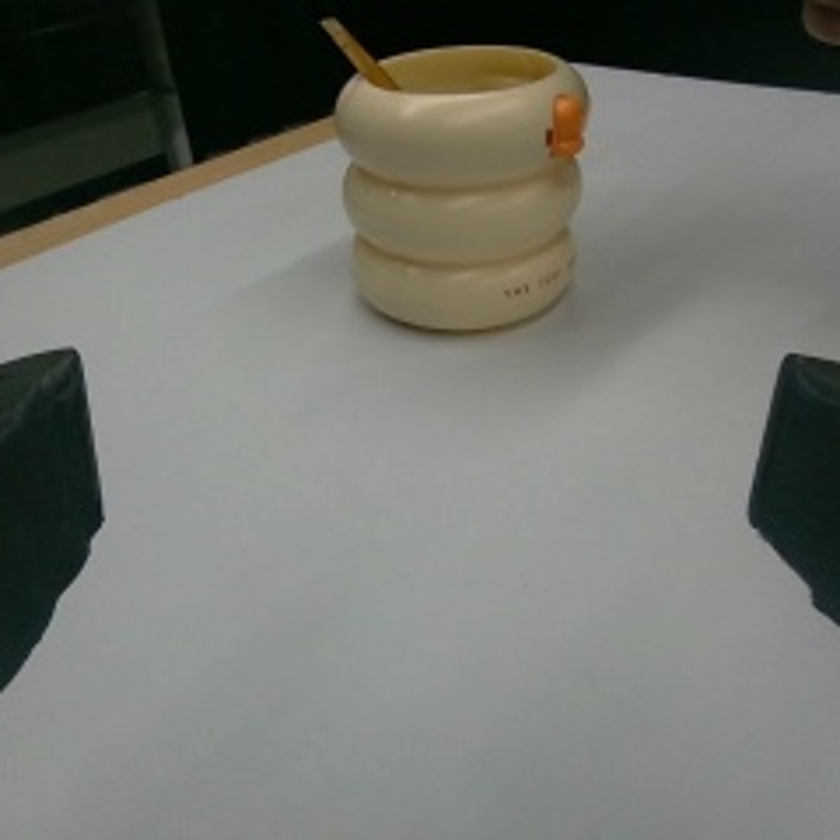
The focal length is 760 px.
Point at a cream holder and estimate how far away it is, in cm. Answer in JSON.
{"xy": [460, 145], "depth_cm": 28.0}
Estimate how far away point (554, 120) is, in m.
0.28
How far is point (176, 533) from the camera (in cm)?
25.0
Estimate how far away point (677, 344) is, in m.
0.32
